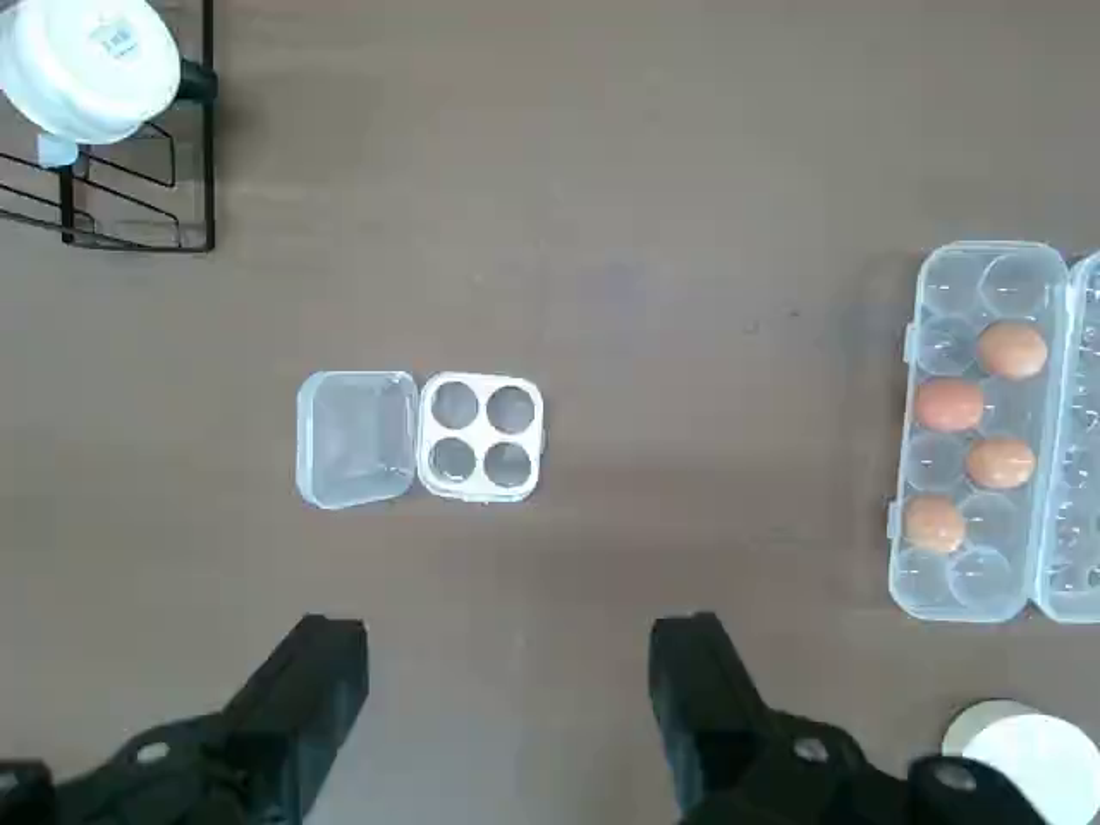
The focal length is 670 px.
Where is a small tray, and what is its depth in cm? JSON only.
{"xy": [483, 439], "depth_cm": 55.1}
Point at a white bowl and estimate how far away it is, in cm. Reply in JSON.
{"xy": [1032, 757], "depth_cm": 53.8}
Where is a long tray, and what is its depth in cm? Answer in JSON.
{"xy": [966, 432], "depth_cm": 53.3}
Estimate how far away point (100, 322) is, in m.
0.588
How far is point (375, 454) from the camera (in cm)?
54.8
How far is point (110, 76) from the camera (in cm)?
44.5
